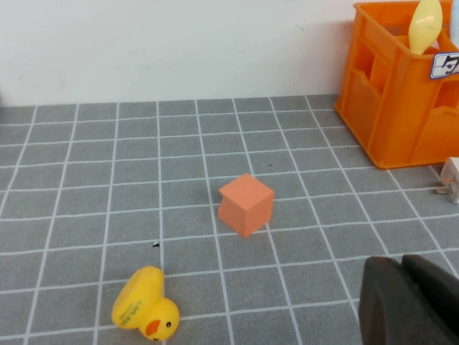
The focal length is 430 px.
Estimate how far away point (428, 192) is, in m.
0.445
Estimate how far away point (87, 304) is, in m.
0.334
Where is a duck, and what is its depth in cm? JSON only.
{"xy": [145, 315], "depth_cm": 29.6}
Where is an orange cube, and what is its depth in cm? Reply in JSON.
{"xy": [245, 204], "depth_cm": 37.0}
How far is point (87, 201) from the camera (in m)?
0.420
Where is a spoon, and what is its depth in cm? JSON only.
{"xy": [425, 22], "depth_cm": 43.2}
